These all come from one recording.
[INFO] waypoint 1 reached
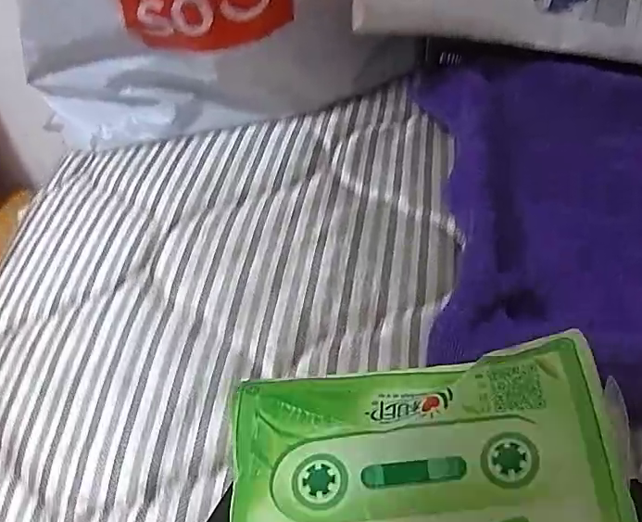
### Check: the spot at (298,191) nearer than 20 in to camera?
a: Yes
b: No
a

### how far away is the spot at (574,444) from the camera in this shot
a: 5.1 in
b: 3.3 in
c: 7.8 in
b

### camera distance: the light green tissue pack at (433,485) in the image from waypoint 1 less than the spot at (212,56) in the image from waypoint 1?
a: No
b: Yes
b

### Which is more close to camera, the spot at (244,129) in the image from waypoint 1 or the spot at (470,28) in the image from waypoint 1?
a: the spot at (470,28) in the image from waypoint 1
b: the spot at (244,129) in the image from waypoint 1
a

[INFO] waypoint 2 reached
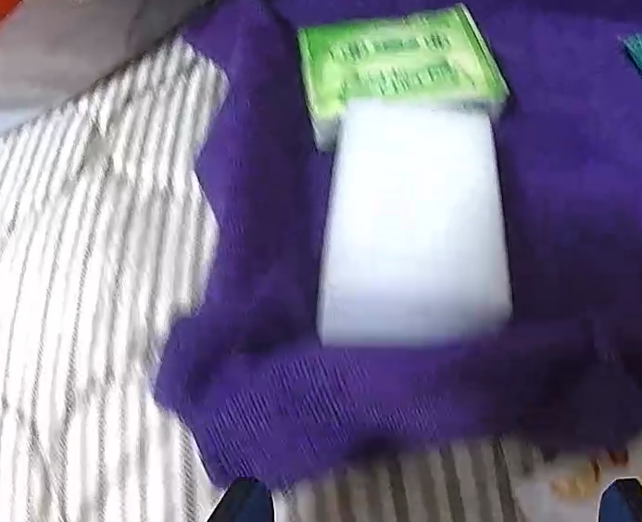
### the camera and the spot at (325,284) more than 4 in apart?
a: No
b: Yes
b

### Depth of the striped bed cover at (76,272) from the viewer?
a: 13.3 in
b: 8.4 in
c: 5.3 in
b

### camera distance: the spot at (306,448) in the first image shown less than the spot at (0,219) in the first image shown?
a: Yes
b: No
a

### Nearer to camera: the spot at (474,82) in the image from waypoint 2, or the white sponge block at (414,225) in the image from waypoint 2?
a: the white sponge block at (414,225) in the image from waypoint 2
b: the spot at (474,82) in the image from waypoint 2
a

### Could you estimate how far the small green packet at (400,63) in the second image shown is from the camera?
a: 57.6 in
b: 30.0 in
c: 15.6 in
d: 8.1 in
d

